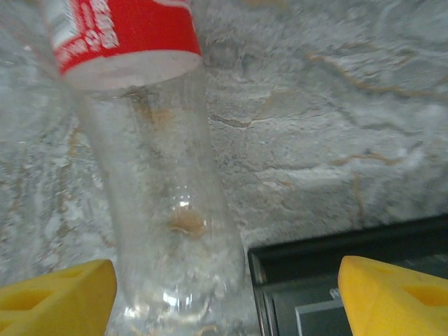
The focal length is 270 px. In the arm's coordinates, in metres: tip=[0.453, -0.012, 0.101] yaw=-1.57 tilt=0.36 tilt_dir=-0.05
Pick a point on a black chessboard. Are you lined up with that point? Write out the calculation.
Black chessboard: at (292, 274)
Where the gripper would land: (224, 215)
Gap right in the image ≈ 0.034 m
Gap up in the image ≈ -0.023 m
Image right, in the arm's axes = (cos(yaw), sin(yaw)) = (cos(-1.57), sin(-1.57)) = (0.001, -1.000)
Image up, in the arm's axes = (-sin(yaw), cos(yaw)) = (1.000, 0.001)
Move = gap right × image right + gap up × image up = 0.034 × (0.001, -1.000) + (-0.023) × (1.000, 0.001) = (-0.023, -0.034) m
New position = tip + move = (0.453, -0.012) + (-0.023, -0.034) = (0.430, -0.046) m
Distance to move = √((-0.023)² + (-0.034)²) = 0.041 m
Lined up (within 0.02 m)? 0.041 ≥ 0.02, so no
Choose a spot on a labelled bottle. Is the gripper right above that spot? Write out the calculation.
Labelled bottle: at (128, 54)
Where the gripper would land: (224, 215)
Gap right in the image ≈ -0.034 m
Gap up in the image ≈ 0.076 m
Image right, in the arm's axes = (cos(yaw), sin(yaw)) = (cos(-1.57), sin(-1.57)) = (0.001, -1.000)
Image up, in the arm's axes = (-sin(yaw), cos(yaw)) = (1.000, 0.001)
Move = gap right × image right + gap up × image up = -0.034 × (0.001, -1.000) + 0.076 × (1.000, 0.001) = (0.076, 0.034) m
New position = tip + move = (0.453, -0.012) + (0.076, 0.034) = (0.529, 0.022) m
Distance to move = √(0.076² + 0.034²) = 0.083 m
Lined up (within 0.02 m)? 0.083 ≥ 0.02, so no
